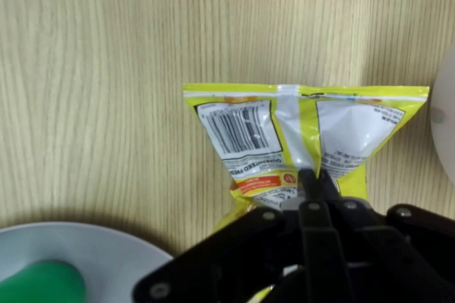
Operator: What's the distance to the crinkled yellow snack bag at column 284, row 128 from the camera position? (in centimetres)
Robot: 15.8 cm.
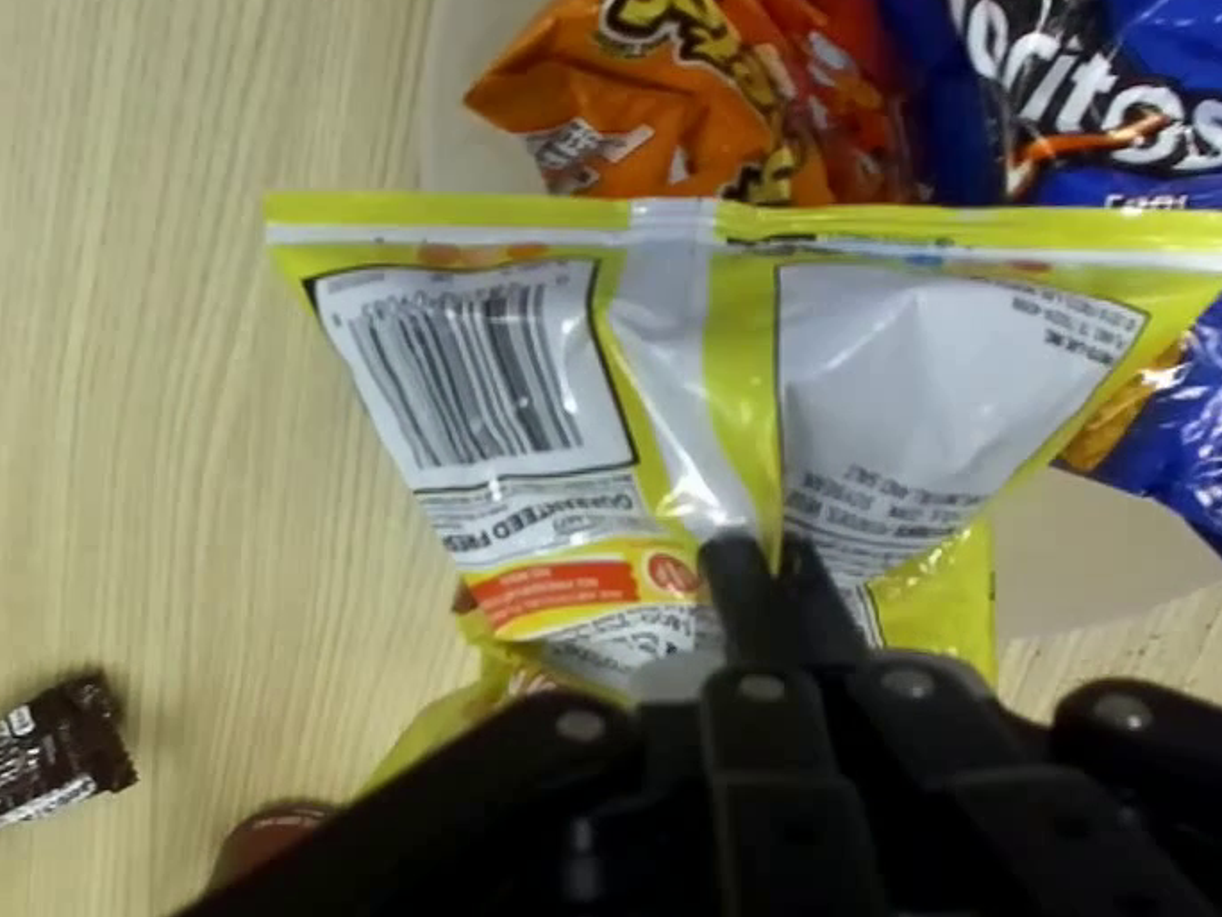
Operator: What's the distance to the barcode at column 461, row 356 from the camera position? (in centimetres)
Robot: 16.0 cm.
